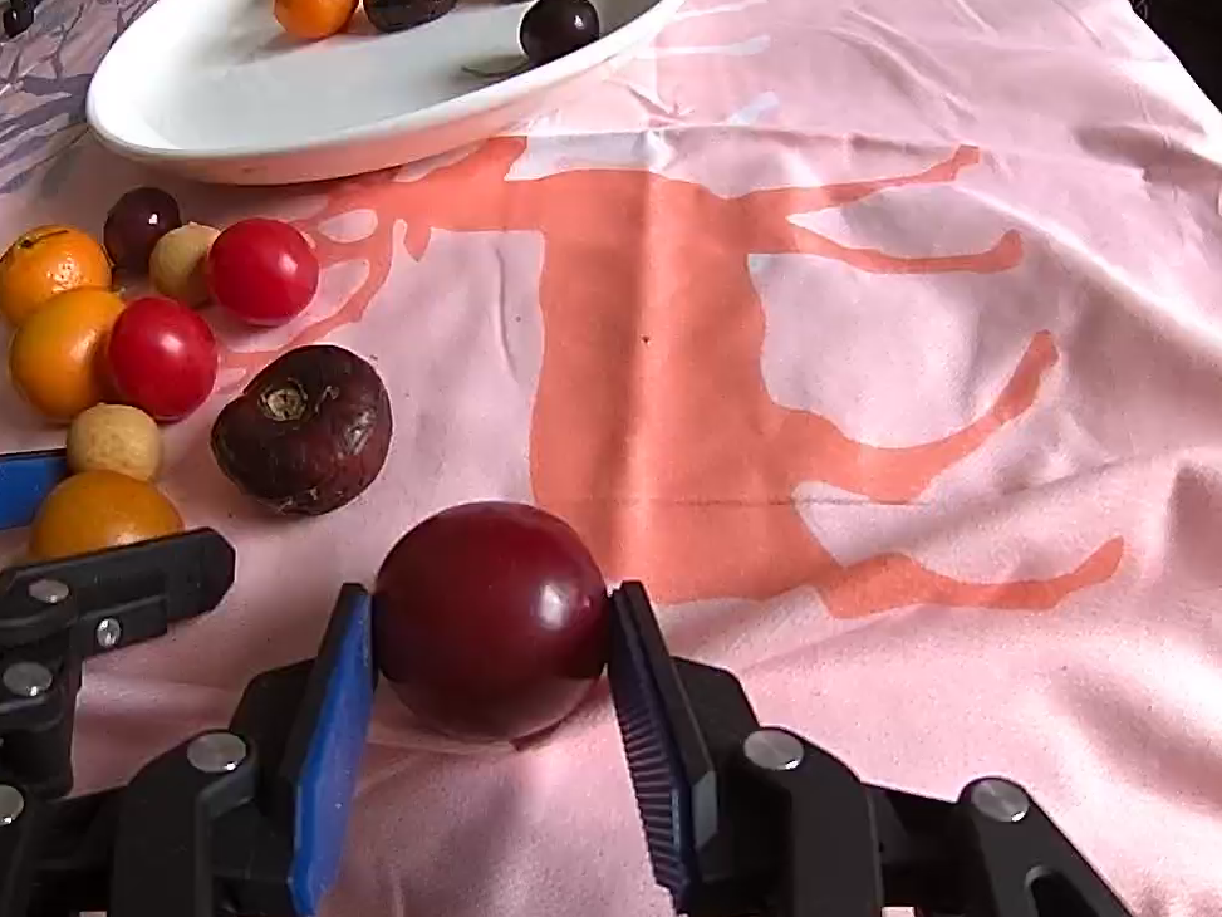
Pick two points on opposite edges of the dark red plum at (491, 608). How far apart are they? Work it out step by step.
Actual size ≈ 3.8 cm
Edges: (491, 501), (491, 737)
Size in the image = 737 - 501 = 236 px
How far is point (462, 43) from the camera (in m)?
0.28
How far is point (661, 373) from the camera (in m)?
0.17
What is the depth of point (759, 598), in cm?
13.8
